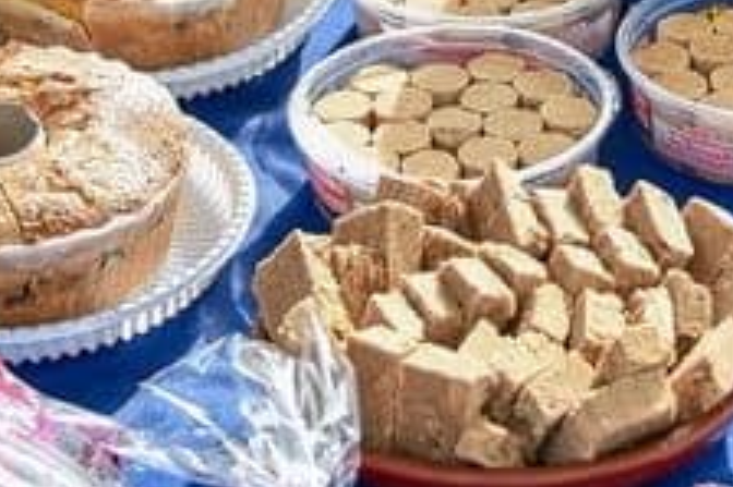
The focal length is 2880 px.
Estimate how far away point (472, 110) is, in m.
1.814
